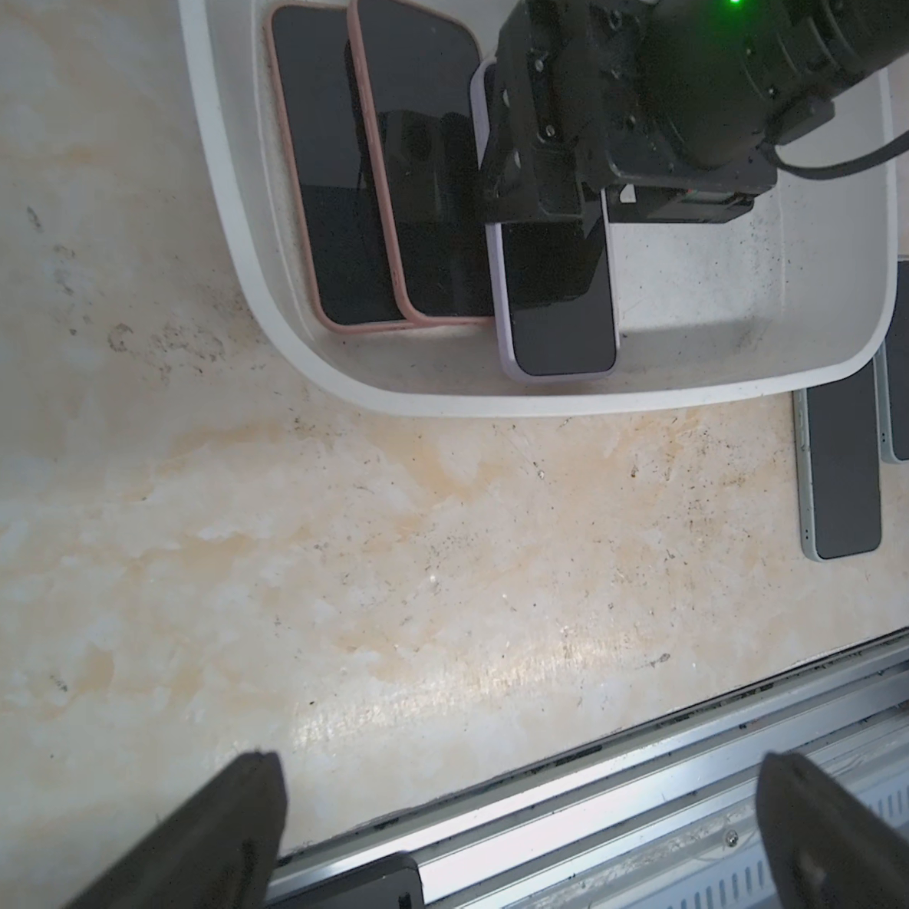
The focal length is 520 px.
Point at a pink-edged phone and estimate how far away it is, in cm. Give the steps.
Position in the image: (346, 261)
Endpoints: (292, 176), (369, 160)
Apparent size = √((369 - 292)² + (176 - 160)²) = 79 px
Physical size ≈ 3.9 cm
Depth = focal length · physical size / apparent size = 520 · 3.9 / 79 = 25.7 cm
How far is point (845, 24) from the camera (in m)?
0.139
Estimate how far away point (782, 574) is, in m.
0.367
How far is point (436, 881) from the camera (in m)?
0.279
